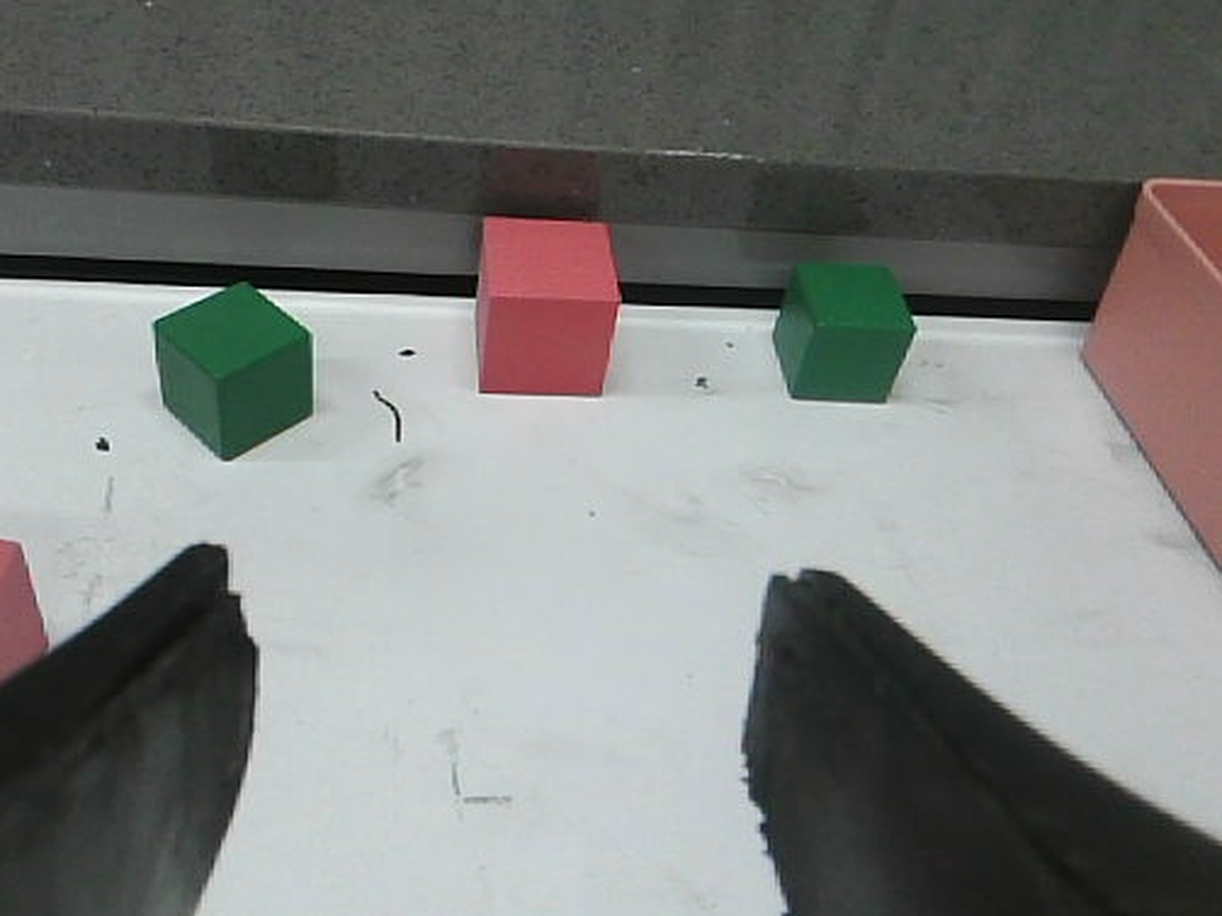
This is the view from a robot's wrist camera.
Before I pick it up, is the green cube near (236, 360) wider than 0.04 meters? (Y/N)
Y
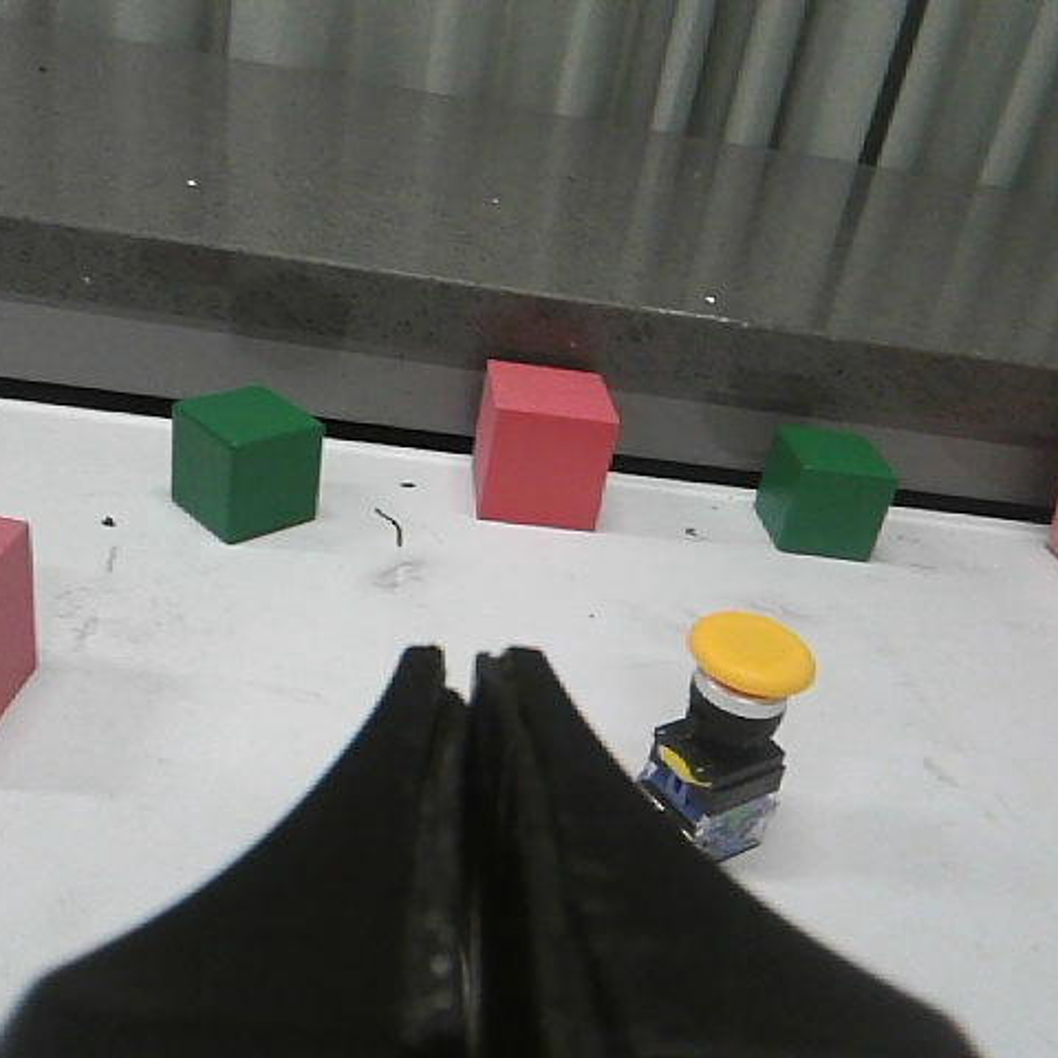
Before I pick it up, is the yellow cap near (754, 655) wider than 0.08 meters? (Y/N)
N
